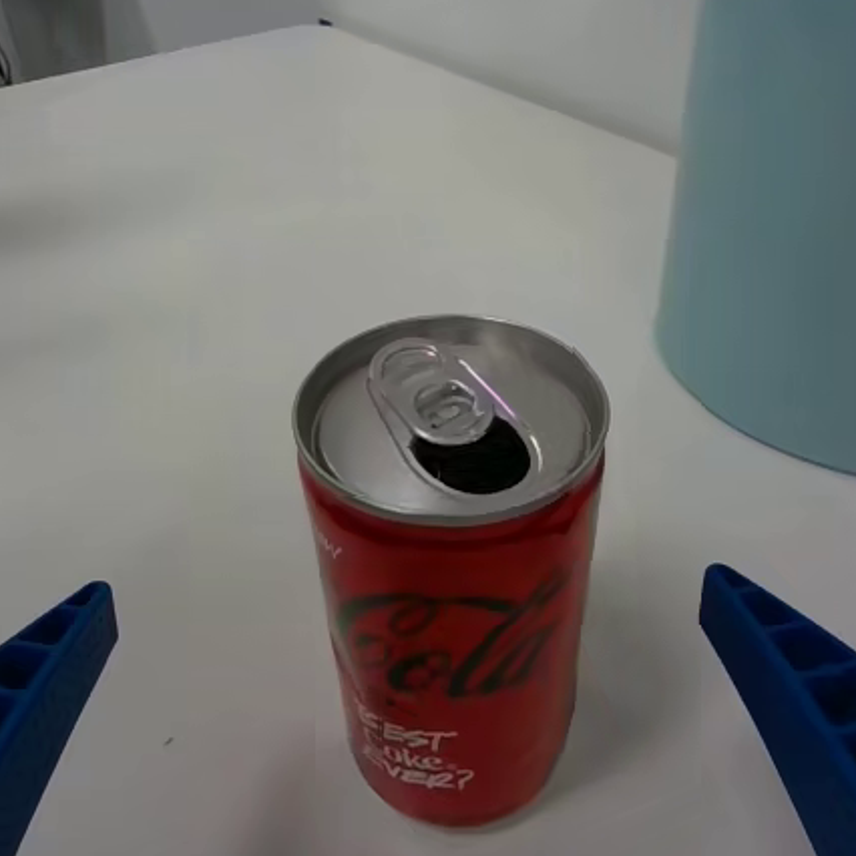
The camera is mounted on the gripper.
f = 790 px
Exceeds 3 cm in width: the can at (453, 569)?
yes
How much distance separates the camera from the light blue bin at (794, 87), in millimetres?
209 mm or so.
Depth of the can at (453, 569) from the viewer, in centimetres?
11.9 cm or so.
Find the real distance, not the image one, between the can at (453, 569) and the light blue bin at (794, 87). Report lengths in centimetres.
Estimated: 16.9 cm.
